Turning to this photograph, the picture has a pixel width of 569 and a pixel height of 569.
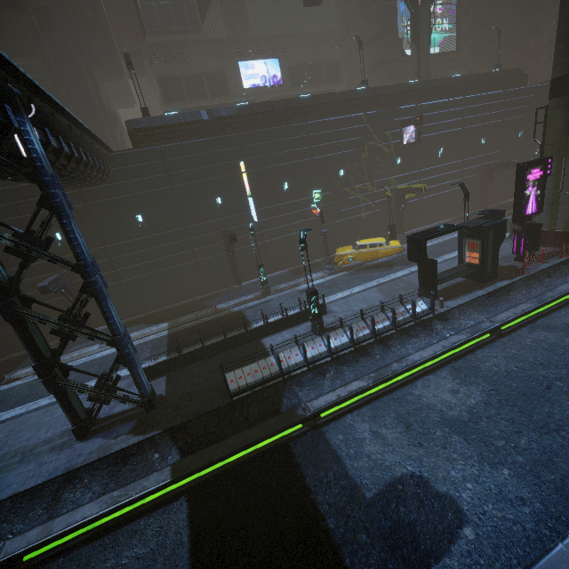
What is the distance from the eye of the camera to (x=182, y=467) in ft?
31.7

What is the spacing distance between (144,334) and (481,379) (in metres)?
19.3

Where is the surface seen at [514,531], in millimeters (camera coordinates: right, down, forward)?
(5636, 6050, 6977)

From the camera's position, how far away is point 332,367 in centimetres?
1285

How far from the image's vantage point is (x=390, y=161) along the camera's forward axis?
92.3 feet

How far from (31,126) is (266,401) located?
1252cm

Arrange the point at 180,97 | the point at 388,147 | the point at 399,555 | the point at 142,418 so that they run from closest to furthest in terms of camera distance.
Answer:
the point at 399,555 < the point at 142,418 < the point at 388,147 < the point at 180,97

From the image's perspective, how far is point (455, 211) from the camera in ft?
108

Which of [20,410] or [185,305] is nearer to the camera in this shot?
[20,410]

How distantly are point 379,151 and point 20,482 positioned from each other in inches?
1256

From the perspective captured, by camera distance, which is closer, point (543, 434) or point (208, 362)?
point (543, 434)

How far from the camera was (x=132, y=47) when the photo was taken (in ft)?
107

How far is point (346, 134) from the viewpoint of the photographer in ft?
83.9

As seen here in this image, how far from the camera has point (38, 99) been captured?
967cm

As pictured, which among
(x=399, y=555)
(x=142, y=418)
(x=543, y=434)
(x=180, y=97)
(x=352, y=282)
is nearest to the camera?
(x=399, y=555)

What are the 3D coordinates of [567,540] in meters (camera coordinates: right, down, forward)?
(6.08, 5.49, 6.11)

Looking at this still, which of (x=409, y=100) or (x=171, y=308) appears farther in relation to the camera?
(x=409, y=100)

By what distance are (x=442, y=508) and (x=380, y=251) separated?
16.7m

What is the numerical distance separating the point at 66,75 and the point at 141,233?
21871 mm

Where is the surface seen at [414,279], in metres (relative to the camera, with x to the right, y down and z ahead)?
(8.71, -0.33, 19.03)

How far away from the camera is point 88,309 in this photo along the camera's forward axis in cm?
2212

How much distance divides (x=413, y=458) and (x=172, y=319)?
17.4 m

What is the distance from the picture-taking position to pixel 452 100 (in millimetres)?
28594
